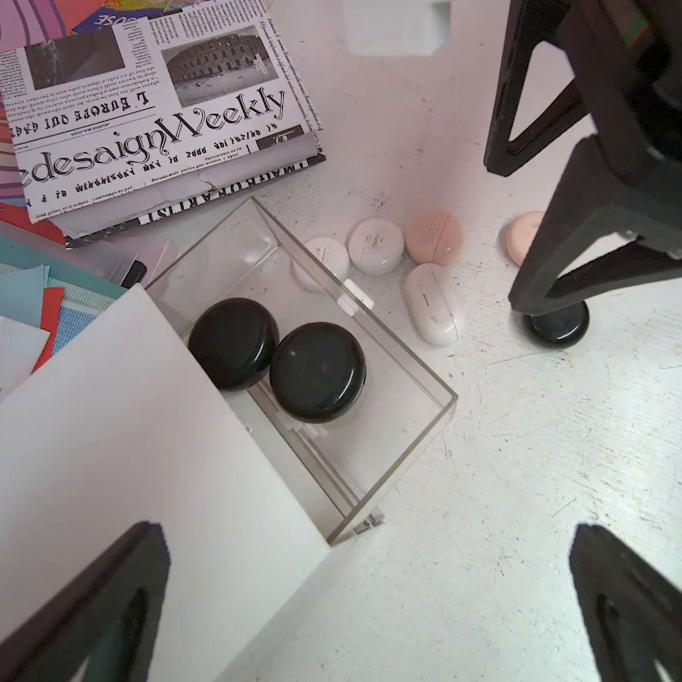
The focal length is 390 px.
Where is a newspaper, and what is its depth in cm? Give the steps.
Position in the image: (146, 100)
Endpoints: (12, 139), (285, 52)
Apparent size = √((285 − 12)² + (139 − 52)²) = 287 px
Physical size ≈ 24.8 cm
Depth = focal length × physical size / apparent size = 390 × 24.8 / 287 = 33.7 cm
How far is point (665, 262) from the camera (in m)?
0.145
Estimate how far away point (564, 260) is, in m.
0.146
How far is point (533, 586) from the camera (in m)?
0.250
